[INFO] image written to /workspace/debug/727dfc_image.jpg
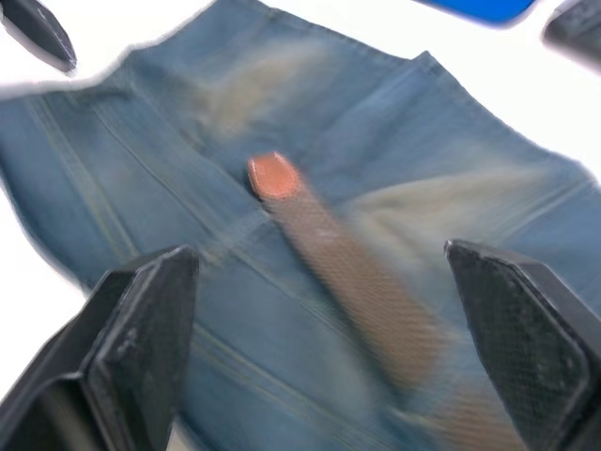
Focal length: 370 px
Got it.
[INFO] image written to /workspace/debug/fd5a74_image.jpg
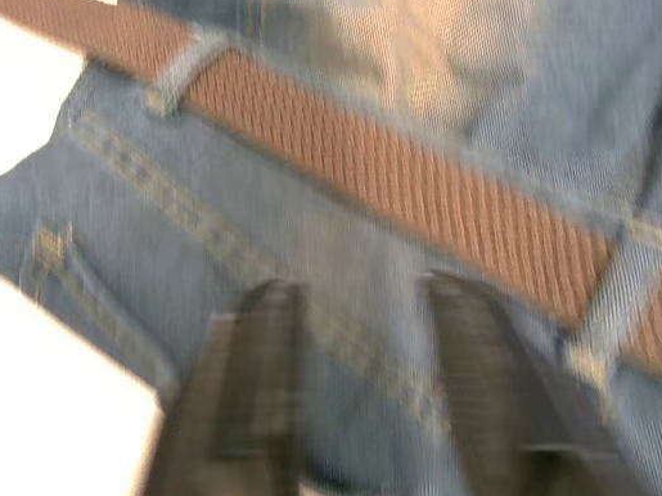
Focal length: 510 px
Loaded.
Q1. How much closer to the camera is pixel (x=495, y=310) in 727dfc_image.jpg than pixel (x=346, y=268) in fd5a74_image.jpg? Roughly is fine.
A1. 6 centimeters.

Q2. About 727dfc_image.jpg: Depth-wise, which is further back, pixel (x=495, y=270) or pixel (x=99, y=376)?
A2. Pixel (x=495, y=270).

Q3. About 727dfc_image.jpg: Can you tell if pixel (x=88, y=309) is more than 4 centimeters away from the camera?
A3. Yes.

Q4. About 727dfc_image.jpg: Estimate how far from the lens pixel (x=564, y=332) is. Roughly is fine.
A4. 6 centimeters.

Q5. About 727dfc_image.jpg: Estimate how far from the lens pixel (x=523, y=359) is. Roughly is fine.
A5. 7 centimeters.

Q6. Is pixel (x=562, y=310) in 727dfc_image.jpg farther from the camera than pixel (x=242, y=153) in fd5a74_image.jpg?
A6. No.

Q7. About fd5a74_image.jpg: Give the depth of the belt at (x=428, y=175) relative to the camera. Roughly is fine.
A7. 14 centimeters.

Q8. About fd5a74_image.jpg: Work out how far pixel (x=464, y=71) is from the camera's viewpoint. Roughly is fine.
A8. 15 centimeters.

